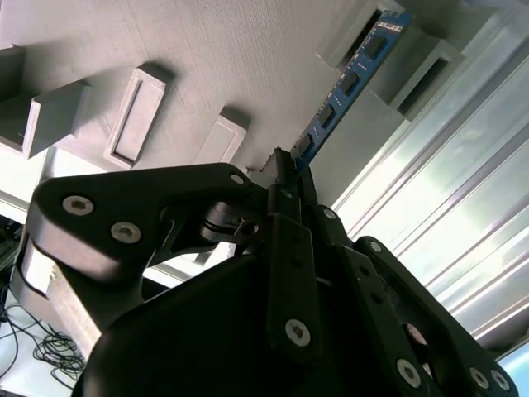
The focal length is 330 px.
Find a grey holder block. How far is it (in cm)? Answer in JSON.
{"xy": [150, 82], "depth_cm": 16.5}
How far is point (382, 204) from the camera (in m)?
0.218
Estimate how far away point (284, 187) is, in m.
0.128
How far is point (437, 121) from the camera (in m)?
0.188
